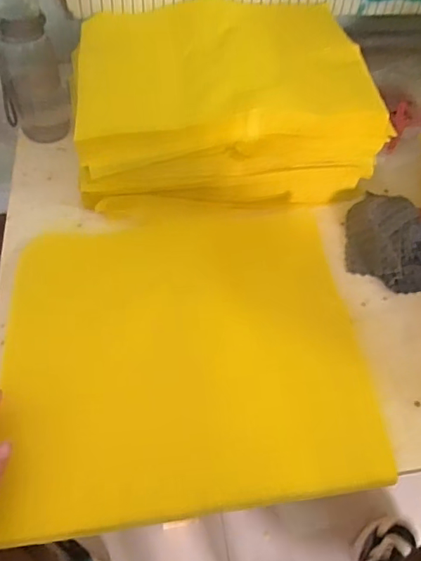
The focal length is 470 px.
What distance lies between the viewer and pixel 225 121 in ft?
1.72

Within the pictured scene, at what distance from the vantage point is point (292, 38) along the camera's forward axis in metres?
0.60

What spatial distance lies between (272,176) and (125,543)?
0.61 meters

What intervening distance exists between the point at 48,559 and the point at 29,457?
26.8 cm

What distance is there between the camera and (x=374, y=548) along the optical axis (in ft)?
2.30

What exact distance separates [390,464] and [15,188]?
0.56 meters

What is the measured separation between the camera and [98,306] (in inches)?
19.31

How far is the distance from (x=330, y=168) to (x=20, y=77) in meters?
0.44

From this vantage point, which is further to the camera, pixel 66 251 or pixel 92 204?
pixel 92 204

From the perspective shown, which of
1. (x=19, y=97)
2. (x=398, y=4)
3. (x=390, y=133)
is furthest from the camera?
(x=398, y=4)

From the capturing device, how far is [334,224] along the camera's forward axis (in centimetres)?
62.6

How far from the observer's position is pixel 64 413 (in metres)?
0.43

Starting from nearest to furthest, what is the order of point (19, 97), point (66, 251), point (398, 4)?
point (66, 251) → point (19, 97) → point (398, 4)

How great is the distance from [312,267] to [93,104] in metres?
0.31

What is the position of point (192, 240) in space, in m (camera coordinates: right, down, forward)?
(-0.021, -0.046, 0.553)

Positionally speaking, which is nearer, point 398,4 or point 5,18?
point 5,18

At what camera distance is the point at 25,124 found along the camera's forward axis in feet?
2.28

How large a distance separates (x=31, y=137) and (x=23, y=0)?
18.0 centimetres

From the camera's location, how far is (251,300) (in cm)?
51.5

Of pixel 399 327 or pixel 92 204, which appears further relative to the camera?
pixel 92 204

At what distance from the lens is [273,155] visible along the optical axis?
1.892 feet

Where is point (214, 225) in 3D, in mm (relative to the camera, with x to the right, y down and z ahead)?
(5, -66, 567)

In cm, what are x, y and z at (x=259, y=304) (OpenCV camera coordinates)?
(5.3, 2.5, 51.3)
